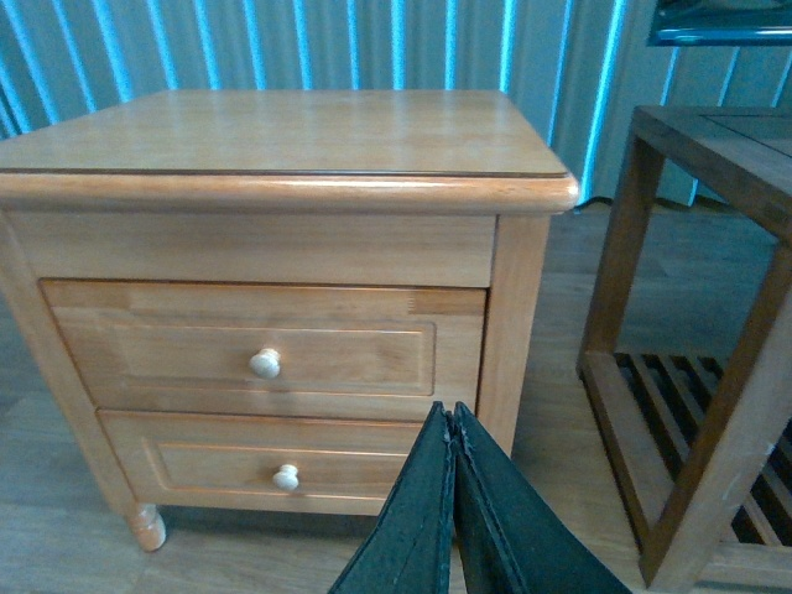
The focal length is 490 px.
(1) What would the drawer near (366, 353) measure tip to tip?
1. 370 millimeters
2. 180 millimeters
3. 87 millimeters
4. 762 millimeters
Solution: 1
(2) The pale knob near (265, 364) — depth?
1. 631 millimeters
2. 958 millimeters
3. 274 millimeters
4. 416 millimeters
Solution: 4
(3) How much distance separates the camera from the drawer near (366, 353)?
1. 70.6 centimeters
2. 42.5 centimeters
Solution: 2
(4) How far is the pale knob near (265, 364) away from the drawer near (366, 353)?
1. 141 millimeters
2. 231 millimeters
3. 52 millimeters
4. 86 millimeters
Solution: 4
